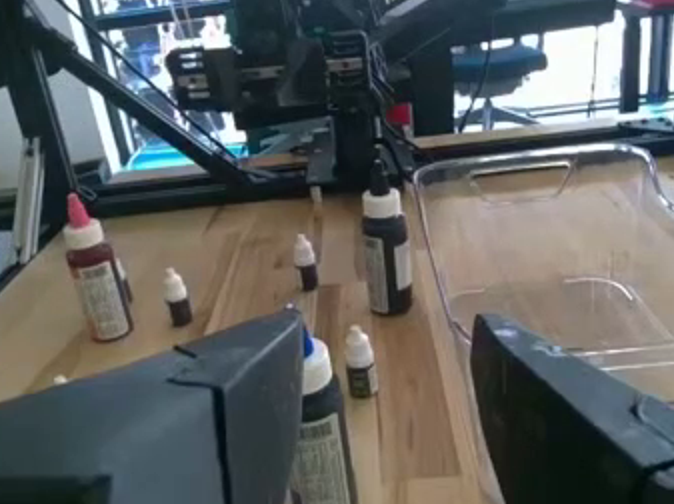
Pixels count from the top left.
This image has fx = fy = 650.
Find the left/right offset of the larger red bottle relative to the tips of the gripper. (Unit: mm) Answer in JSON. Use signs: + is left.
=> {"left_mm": 193}
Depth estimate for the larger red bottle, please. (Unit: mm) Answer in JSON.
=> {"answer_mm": 492}
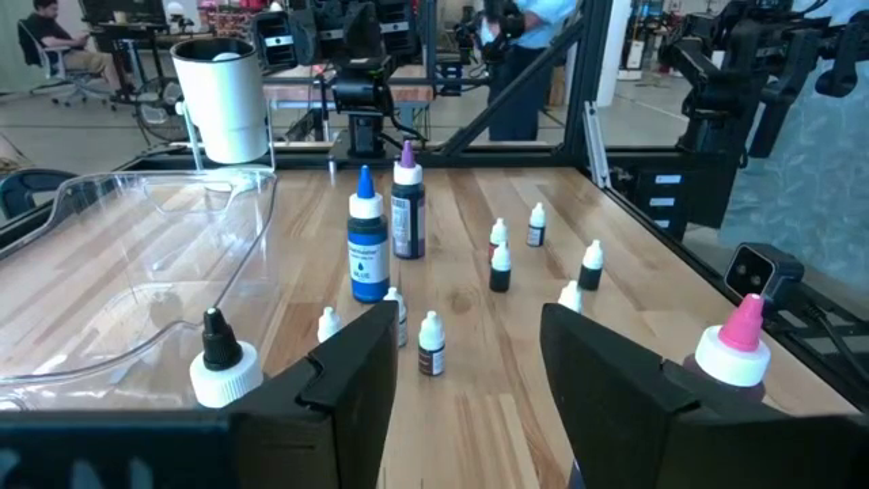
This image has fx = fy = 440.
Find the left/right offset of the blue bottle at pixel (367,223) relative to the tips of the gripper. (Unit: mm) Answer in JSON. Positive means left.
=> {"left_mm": 69}
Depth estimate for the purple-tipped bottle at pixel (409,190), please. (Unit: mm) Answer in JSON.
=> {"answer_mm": 435}
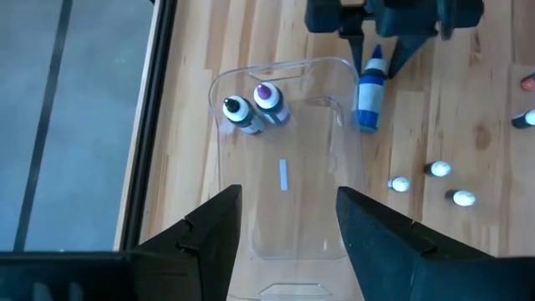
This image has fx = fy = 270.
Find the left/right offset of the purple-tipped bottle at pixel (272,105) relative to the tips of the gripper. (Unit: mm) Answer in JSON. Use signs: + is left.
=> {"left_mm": 8}
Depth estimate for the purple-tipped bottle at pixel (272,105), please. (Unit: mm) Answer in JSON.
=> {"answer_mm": 321}
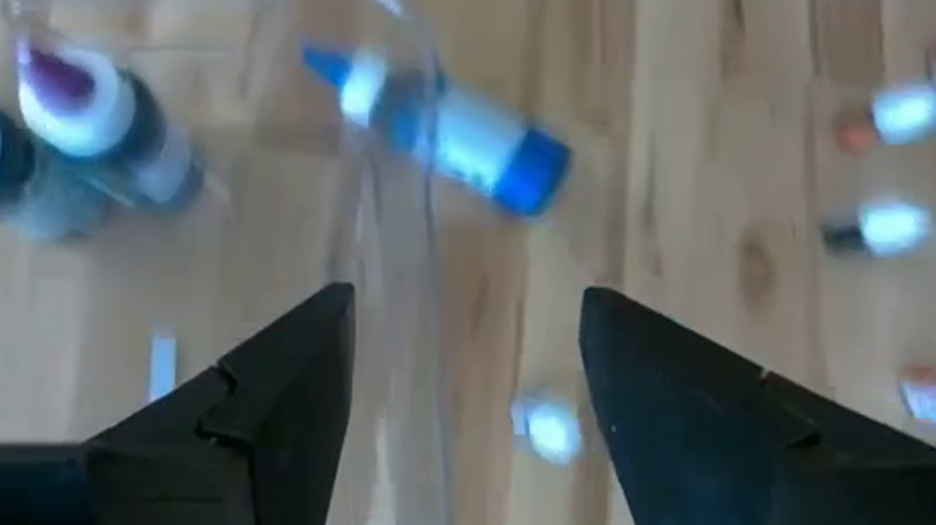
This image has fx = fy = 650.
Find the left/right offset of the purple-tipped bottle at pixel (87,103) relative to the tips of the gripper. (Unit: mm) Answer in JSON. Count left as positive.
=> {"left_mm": 104}
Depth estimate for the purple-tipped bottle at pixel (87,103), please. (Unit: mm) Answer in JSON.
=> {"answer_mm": 182}
